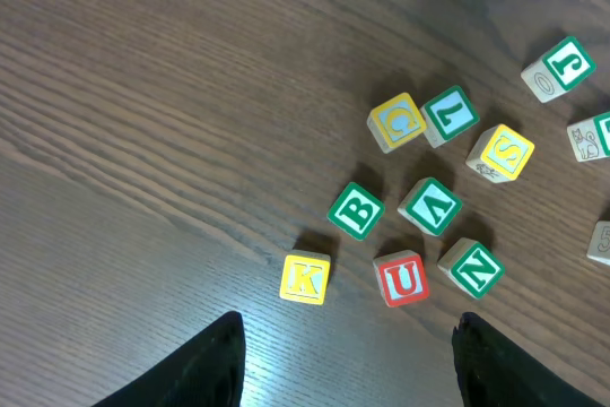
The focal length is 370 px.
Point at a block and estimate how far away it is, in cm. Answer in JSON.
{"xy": [564, 67], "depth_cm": 25.5}
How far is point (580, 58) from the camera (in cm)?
25.5
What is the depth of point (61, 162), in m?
0.269
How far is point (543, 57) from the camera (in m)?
0.257
